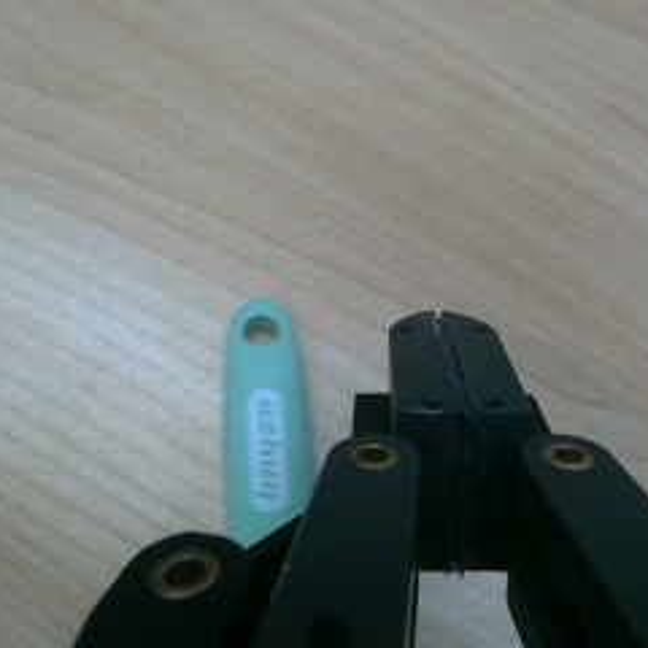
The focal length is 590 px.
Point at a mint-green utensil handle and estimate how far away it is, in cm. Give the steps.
Pixel: (265, 427)
Edges: (225, 422), (309, 422)
Span in the image = 309 - 225 = 84 px
Real span ≈ 1.7 cm
Depth = focal length · real span / span in the image = 590 · 1.7 / 84 = 11.9 cm
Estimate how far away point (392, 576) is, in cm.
5.2
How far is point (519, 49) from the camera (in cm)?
18.9
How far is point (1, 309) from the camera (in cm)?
12.9
